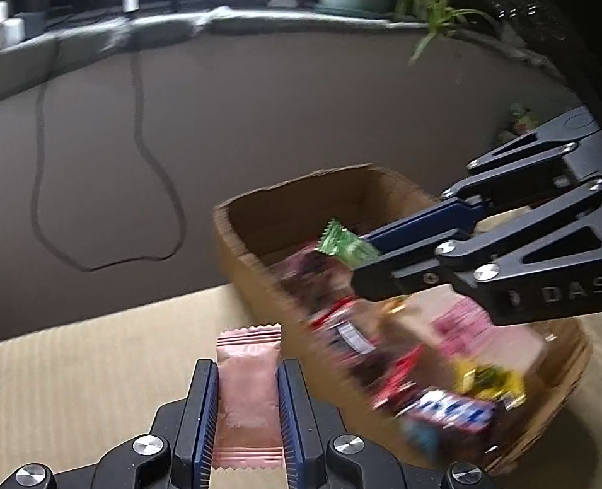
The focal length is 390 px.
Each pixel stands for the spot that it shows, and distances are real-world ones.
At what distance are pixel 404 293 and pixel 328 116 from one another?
521 mm

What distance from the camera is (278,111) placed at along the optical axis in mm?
572

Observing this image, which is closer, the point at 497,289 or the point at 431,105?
the point at 497,289

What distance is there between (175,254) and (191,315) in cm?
37.2

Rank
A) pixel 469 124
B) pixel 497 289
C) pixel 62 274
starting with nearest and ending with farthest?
pixel 497 289 → pixel 62 274 → pixel 469 124

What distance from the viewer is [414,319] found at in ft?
0.800

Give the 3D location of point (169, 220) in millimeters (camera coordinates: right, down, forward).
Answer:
(-207, -39, 586)

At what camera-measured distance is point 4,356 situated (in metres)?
0.215

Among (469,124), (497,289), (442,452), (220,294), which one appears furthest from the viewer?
(469,124)

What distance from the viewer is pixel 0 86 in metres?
0.351

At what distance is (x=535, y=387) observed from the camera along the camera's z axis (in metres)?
0.235

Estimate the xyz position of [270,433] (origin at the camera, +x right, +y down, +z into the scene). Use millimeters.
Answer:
(-8, 54, 101)

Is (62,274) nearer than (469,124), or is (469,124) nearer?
(62,274)

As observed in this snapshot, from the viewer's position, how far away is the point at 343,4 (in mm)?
583

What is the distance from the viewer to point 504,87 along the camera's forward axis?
30.09 inches

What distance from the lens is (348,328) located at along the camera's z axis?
23.1 cm

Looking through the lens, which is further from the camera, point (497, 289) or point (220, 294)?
point (220, 294)

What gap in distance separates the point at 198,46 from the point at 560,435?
22.56 inches

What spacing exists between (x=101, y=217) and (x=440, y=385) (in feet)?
1.641

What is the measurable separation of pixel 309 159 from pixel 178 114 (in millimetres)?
240

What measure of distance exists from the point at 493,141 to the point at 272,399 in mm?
941

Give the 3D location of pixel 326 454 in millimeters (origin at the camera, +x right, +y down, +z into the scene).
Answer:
(6, 44, 73)

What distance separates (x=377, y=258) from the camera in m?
0.159
